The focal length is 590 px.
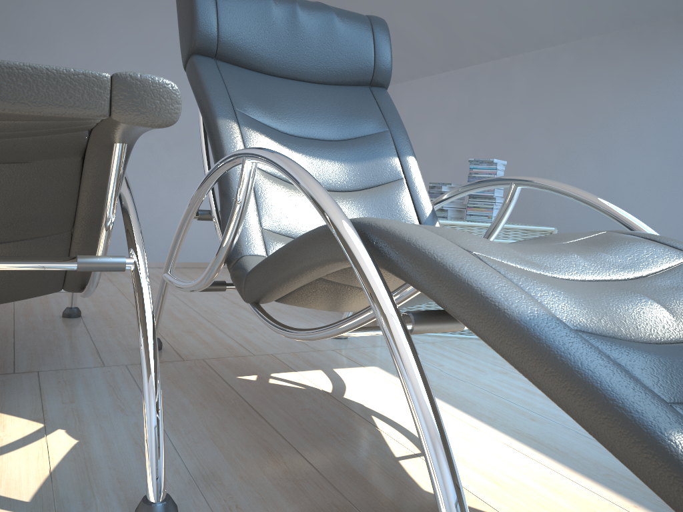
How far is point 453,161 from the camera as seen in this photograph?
4064 mm

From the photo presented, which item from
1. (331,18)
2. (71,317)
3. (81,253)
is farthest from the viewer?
(71,317)

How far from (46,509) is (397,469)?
27.1 inches

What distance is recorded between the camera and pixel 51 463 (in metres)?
1.21

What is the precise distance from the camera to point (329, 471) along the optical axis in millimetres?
1254

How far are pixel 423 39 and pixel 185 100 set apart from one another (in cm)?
169

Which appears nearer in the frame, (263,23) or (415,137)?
(263,23)

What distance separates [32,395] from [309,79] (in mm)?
1269

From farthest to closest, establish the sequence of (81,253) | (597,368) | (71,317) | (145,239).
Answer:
(145,239), (71,317), (81,253), (597,368)

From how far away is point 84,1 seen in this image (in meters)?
3.76

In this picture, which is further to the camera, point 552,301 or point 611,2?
point 611,2

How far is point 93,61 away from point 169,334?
93.0 inches

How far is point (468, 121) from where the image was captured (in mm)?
3937

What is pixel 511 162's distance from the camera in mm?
3593

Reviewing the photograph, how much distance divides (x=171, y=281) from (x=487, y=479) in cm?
105

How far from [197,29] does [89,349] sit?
3.70 feet

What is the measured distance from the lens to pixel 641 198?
2.84 meters

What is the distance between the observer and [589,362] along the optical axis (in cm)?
60

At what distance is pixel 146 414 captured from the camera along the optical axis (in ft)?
3.41

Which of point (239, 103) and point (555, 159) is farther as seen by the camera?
point (555, 159)

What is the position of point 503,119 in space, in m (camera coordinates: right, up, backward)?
(1.00, 0.84, -3.66)

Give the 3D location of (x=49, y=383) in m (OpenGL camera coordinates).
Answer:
(-0.83, -0.36, -1.68)

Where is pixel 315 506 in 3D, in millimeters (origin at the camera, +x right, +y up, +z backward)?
(-48, -470, -1110)
